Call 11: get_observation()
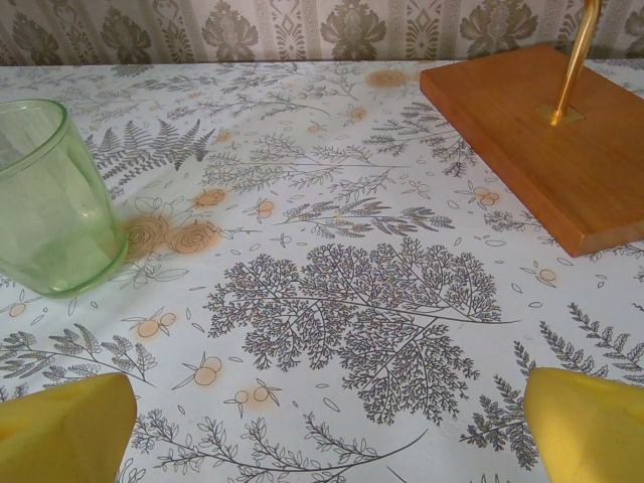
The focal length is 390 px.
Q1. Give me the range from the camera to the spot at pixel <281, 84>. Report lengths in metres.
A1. 0.398 meters.

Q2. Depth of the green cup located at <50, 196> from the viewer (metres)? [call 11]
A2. Depth: 0.189 meters.

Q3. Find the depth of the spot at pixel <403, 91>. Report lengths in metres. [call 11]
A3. Close to 0.360 meters.

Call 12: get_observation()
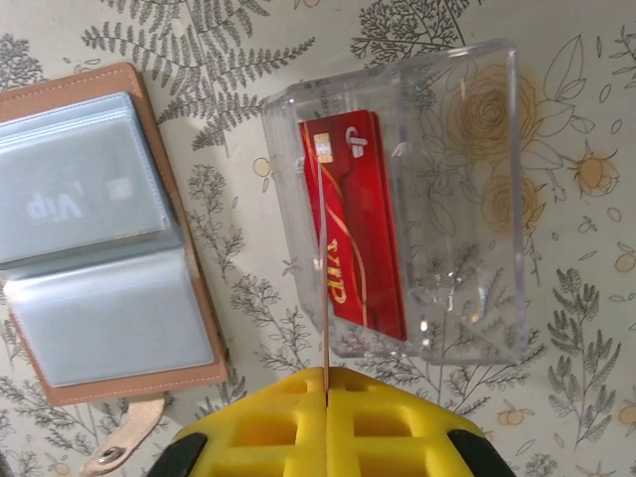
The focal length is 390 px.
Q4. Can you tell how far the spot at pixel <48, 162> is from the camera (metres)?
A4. 0.170 meters.

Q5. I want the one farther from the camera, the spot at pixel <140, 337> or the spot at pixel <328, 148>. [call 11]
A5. That's the spot at pixel <328, 148>.

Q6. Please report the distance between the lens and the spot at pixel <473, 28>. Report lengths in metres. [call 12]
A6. Maybe 0.159 meters.

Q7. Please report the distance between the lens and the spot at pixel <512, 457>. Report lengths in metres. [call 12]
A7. That's 0.220 meters.

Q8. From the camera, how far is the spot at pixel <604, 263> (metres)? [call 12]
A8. 0.184 meters from the camera.

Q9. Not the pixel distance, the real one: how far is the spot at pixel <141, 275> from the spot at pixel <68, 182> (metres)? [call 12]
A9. About 0.053 meters, straight-line.

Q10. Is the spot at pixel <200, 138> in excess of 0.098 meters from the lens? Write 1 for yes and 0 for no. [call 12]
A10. 1

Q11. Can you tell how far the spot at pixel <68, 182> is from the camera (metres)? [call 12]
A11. Close to 0.172 meters.

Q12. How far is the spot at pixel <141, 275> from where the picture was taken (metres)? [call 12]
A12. The camera is 0.185 meters from the spot at pixel <141, 275>.

